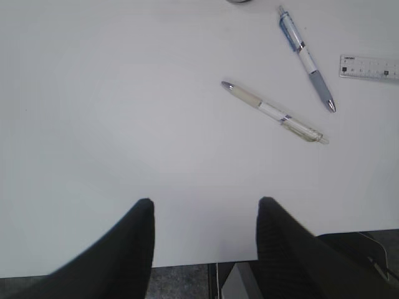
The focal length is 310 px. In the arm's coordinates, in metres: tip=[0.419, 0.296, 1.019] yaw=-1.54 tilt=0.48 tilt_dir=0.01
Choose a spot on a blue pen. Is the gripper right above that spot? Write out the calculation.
Blue pen: at (305, 59)
Where the gripper would land: (199, 188)
Error right in the picture ≈ 0.129 m
Error up in the picture ≈ 0.159 m
Picture right, in the arm's axes = (cos(yaw), sin(yaw)) = (cos(-1.54), sin(-1.54)) = (0.031, -1.000)
Picture up, in the arm's axes = (-sin(yaw), cos(yaw)) = (1.000, 0.031)
Move = error right × picture right + error up × picture up = 0.129 × (0.031, -1.000) + 0.159 × (1.000, 0.031) = (0.163, -0.124) m
New position = tip + move = (0.419, 0.296) + (0.163, -0.124) = (0.582, 0.172) m
Distance to move = √(0.163² + (-0.124)²) = 0.205 m
Lined up (within 0.02 m)? 0.205 ≥ 0.02, so no
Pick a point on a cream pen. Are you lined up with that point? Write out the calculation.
Cream pen: at (274, 112)
Where the gripper would land: (199, 188)
Error right in the picture ≈ 0.090 m
Error up in the picture ≈ 0.092 m
Picture right, in the arm's axes = (cos(yaw), sin(yaw)) = (cos(-1.54), sin(-1.54)) = (0.031, -1.000)
Picture up, in the arm's axes = (-sin(yaw), cos(yaw)) = (1.000, 0.031)
Move = error right × picture right + error up × picture up = 0.090 × (0.031, -1.000) + 0.092 × (1.000, 0.031) = (0.095, -0.087) m
New position = tip + move = (0.419, 0.296) + (0.095, -0.087) = (0.514, 0.209) m
Distance to move = √(0.095² + (-0.087)²) = 0.129 m
Lined up (within 0.02 m)? 0.129 ≥ 0.02, so no
